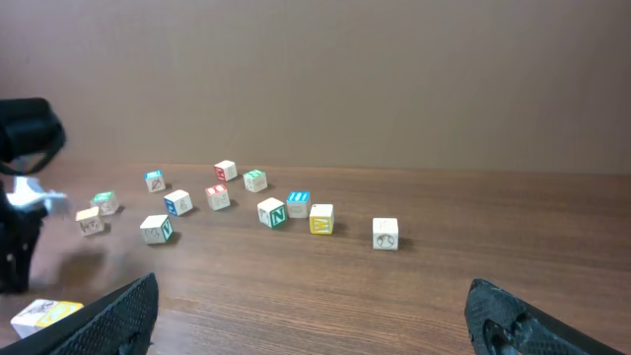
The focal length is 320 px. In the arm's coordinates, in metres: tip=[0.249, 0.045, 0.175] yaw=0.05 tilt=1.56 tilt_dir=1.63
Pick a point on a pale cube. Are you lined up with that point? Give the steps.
Pale cube: pixel (385, 225)
Where the gripper would land if lowered vertically: below the picture
Error right in the picture ≈ 0.075 m
Error up in the picture ≈ 0.266 m
Picture right, in the arm's axes = (cos(yaw), sin(yaw)) = (cos(0.05), sin(0.05)) = (0.999, 0.050)
Picture up, in the arm's axes = (-sin(yaw), cos(yaw)) = (-0.050, 0.999)
Move = error right × picture right + error up × picture up = 0.075 × (0.999, 0.050) + 0.266 × (-0.050, 0.999) = (0.062, 0.269) m
New position = tip + move = (0.249, 0.045) + (0.062, 0.269) = (0.311, 0.314) m
Distance to move = √(0.062² + 0.269²) = 0.276 m
Lined up (within 0.02 m)? 0.276 ≥ 0.02, so no
